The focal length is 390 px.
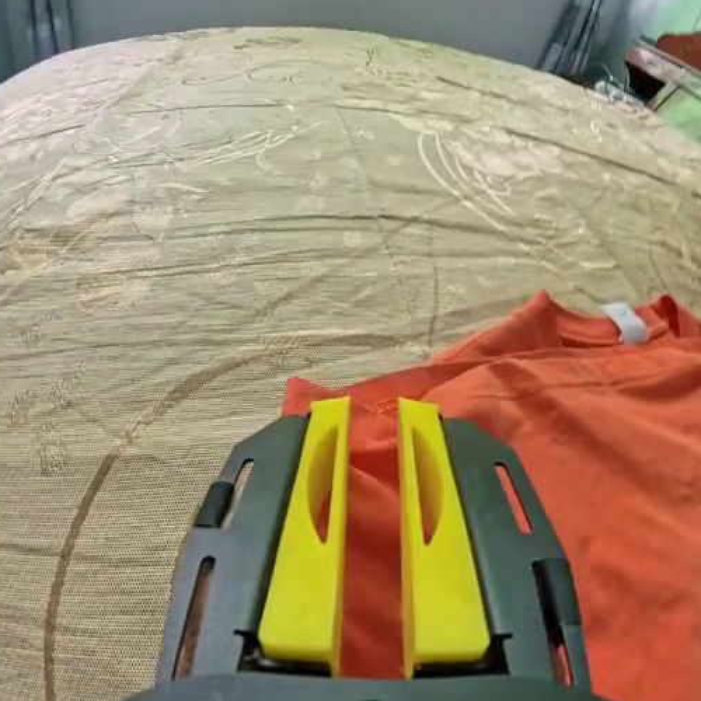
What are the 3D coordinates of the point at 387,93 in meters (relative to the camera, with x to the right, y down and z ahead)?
(0.065, -0.507, 0.697)

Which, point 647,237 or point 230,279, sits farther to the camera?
point 647,237

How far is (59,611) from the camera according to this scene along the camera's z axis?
0.503 ft

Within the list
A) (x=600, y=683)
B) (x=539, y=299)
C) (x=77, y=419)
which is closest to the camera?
(x=600, y=683)

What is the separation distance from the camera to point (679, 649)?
14.6cm

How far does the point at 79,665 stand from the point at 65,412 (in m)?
0.16

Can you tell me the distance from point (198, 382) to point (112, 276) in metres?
0.15

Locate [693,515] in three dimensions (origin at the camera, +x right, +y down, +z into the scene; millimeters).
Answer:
(255, 112, 206)

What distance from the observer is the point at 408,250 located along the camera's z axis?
0.36m

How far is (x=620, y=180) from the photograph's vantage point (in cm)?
64.4

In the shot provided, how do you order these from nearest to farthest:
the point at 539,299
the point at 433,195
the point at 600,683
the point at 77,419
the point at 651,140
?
the point at 600,683, the point at 77,419, the point at 539,299, the point at 433,195, the point at 651,140

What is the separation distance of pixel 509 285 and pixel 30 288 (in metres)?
0.44

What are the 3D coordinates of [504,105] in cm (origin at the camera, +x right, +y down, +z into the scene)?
(33.8, -57.6, 78.9)

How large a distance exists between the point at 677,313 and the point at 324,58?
3.136ft

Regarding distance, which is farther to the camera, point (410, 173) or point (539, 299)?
point (410, 173)

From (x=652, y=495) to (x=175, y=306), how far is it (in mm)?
385

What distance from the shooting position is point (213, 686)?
0.04m

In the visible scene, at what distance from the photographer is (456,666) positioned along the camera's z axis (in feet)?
0.17

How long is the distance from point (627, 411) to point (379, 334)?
205 mm

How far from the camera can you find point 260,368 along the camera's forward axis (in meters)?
0.27

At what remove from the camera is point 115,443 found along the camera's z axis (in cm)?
22.4

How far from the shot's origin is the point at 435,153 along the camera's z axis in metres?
0.53

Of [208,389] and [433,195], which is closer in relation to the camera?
[208,389]
